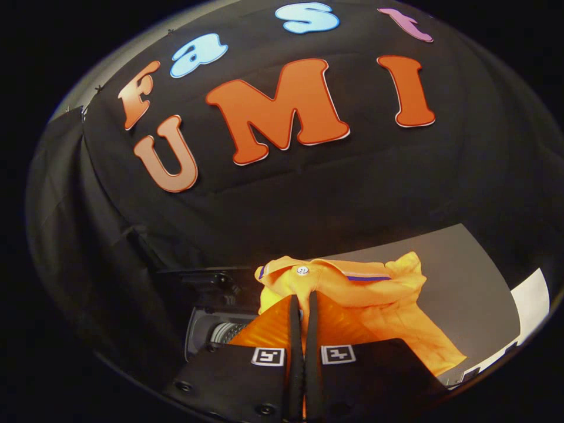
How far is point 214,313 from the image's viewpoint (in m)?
0.540

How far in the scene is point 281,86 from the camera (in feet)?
1.389

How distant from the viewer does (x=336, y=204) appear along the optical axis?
0.627 meters

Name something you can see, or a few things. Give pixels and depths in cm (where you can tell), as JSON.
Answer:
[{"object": "grey tabletop", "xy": [469, 282]}, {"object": "washing machine", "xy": [217, 328], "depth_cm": 55.7}, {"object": "orange garment", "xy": [374, 294]}]

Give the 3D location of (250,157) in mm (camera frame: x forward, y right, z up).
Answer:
(569, -100, 192)

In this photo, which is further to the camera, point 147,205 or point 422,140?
point 147,205

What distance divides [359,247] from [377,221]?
0.153 meters

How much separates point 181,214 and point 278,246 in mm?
461

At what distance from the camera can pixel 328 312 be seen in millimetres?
106

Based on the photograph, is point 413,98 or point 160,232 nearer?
point 413,98

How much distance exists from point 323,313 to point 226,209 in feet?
2.162

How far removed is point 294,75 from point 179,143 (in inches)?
17.73

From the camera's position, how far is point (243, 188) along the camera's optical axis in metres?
0.644

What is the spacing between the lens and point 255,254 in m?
0.844

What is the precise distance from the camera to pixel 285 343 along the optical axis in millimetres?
76

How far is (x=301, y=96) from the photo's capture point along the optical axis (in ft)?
1.426

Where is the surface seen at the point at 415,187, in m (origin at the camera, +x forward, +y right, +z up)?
(0.532, 0.445, 0.098)

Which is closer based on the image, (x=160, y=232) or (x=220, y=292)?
(x=220, y=292)
